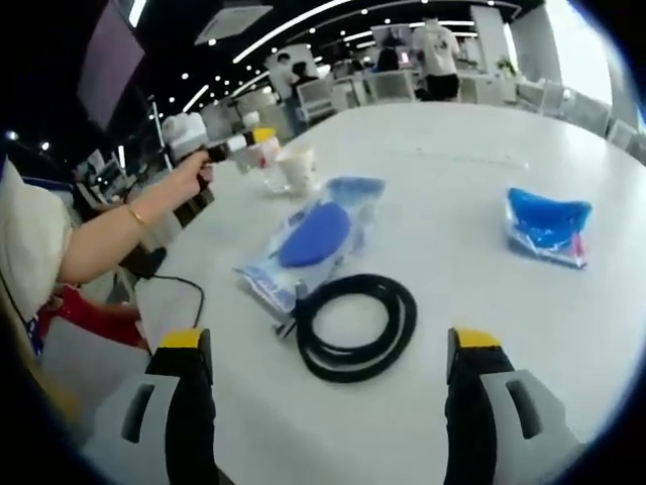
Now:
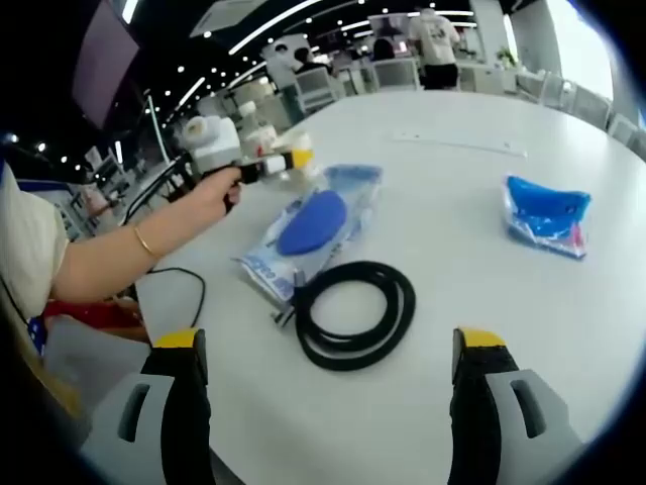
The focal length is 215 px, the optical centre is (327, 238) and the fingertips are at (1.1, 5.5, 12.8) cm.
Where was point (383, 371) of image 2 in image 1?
[384, 383]
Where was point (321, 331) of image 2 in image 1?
[322, 344]
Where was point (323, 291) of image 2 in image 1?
[325, 304]
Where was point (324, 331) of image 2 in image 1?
[325, 344]
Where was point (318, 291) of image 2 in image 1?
[320, 304]
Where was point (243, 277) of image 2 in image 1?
[245, 288]
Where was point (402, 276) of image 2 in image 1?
[403, 289]
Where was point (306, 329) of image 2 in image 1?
[307, 342]
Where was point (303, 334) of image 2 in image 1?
[304, 347]
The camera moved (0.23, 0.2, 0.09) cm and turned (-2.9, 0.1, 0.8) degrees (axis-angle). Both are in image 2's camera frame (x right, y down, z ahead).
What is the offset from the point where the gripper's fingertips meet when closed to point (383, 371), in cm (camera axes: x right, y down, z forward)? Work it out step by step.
In image 1: (384, 383)
Lens distortion: too large to triangulate
Depth by eye ≈ 14.0 cm
Right of the camera ≈ 4.3 cm
Down from the camera ≈ 10.4 cm
Offset = (right, down, depth) − fingertips = (4.3, 10.4, 14.0) − (1.1, 5.5, 12.8) = (3.2, 4.9, 1.2) cm
Between the fingers? no
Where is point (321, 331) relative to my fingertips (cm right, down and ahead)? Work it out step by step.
In image 1: (322, 344)
Lens distortion: small
With the camera's turn undone = (322, 344) rotated by (2.9, -0.1, -0.8) degrees = (323, 331)
Shift in x = 323 − 321 = 2 px, too small to triangulate
Depth by eye ≈ 17.2 cm
Right of the camera ≈ -0.5 cm
Down from the camera ≈ 8.0 cm
Offset = (right, down, depth) − fingertips = (-0.5, 8.0, 17.2) − (1.1, 5.5, 12.8) = (-1.6, 2.5, 4.4) cm
Between the fingers? no
